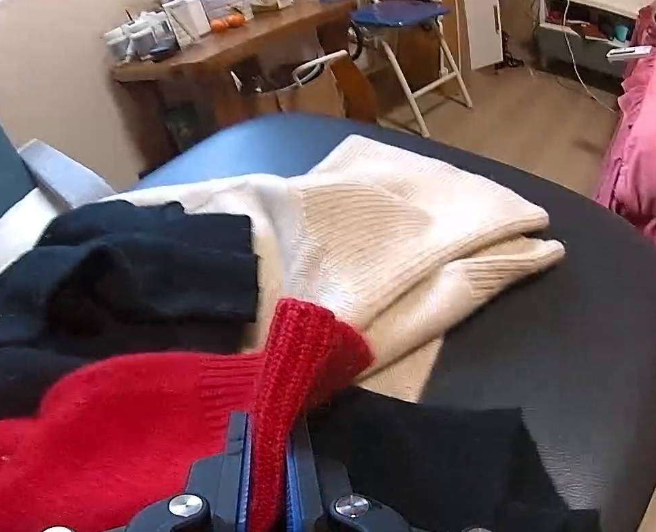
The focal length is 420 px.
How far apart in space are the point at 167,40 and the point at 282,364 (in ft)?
3.501

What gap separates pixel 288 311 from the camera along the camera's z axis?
11.7cm

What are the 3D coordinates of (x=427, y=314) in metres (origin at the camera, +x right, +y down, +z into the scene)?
(0.057, 0.026, 0.234)

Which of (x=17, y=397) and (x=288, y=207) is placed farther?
(x=288, y=207)

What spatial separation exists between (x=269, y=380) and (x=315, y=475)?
0.032m

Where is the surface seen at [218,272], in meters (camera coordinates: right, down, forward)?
(-0.063, 0.003, 0.239)

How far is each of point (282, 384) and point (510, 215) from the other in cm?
23.1

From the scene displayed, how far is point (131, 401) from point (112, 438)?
0.73 inches

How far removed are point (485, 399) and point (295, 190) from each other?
0.594 feet

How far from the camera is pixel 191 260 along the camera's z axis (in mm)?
240

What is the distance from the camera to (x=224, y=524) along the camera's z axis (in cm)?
6.8

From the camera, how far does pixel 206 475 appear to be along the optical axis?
0.277 feet

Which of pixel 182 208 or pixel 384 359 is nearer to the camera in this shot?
pixel 384 359

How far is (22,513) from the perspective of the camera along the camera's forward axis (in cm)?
12.3

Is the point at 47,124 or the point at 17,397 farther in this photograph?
the point at 47,124

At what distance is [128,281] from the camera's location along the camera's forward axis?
0.220 m

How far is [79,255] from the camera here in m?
0.218

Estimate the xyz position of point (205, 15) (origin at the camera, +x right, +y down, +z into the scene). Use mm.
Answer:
(-284, -659, 918)

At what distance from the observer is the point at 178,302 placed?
22.6 centimetres

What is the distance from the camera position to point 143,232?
0.279m

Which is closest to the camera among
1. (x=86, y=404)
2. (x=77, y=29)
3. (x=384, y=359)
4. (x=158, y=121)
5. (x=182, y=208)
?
(x=86, y=404)

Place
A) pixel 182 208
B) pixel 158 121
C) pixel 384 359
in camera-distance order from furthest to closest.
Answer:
1. pixel 158 121
2. pixel 182 208
3. pixel 384 359

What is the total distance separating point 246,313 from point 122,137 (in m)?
1.169
